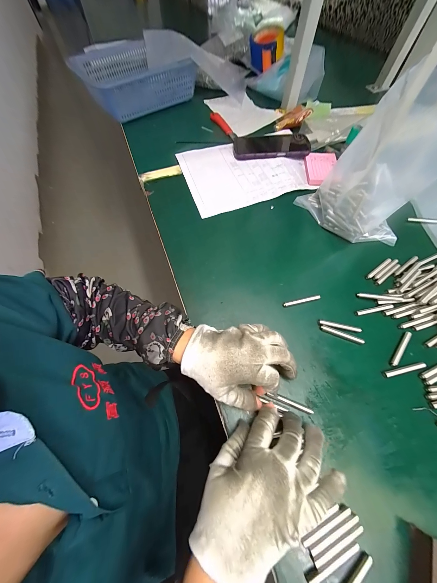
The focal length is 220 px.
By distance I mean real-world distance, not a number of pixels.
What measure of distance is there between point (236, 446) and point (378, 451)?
169 millimetres

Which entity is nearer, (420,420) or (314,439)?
(314,439)

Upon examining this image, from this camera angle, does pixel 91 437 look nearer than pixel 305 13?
Yes

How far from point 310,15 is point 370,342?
68.6cm

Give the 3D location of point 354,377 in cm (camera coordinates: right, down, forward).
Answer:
(18.0, 11.4, 28.7)

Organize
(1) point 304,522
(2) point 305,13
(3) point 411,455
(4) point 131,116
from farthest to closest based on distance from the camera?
(4) point 131,116, (2) point 305,13, (3) point 411,455, (1) point 304,522

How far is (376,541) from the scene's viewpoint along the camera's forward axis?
217 mm

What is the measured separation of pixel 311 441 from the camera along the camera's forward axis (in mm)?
223

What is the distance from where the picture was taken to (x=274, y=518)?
18.2cm

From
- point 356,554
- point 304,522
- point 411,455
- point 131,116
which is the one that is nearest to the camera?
point 304,522

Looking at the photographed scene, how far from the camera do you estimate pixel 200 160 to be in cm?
51.5

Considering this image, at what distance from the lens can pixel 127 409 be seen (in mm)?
261

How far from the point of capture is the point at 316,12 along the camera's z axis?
470mm

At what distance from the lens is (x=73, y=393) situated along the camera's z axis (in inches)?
7.79

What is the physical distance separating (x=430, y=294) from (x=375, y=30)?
118.3cm

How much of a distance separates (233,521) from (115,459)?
0.388 feet

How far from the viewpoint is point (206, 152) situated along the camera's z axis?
0.53m

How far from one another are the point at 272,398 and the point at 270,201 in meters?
0.36

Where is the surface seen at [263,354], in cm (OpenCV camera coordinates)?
(5.2, 7.2, 24.7)

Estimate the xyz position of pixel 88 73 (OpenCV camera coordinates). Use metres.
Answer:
(-0.377, -0.632, 0.627)

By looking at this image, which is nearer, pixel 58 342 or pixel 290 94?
pixel 58 342

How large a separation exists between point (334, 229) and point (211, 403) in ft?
1.45

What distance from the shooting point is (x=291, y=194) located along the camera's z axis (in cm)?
44.1
